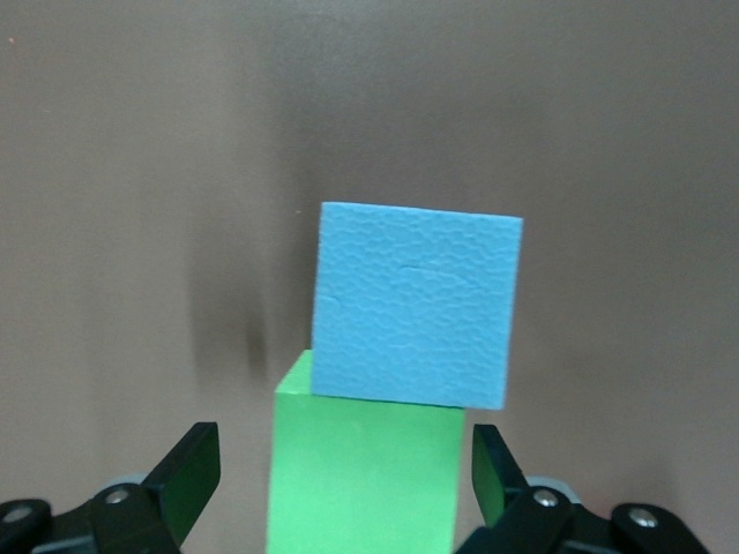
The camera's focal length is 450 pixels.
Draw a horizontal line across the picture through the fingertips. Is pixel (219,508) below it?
Yes.

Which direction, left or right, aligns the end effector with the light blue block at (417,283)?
Right, as far as I can tell.

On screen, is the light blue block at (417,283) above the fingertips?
Yes.

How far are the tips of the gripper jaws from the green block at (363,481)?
approx 24mm

